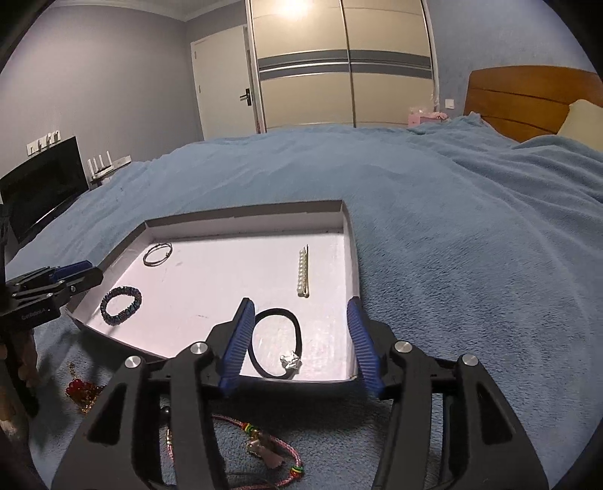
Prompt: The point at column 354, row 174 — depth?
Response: 42.6 centimeters

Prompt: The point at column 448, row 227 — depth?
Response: 23.6 centimeters

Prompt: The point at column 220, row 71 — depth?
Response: 227.3 centimeters

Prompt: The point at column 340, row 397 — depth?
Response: 12.3 centimeters

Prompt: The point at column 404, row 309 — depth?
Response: 16.5 centimeters

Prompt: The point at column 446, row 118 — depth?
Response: 154.8 centimeters

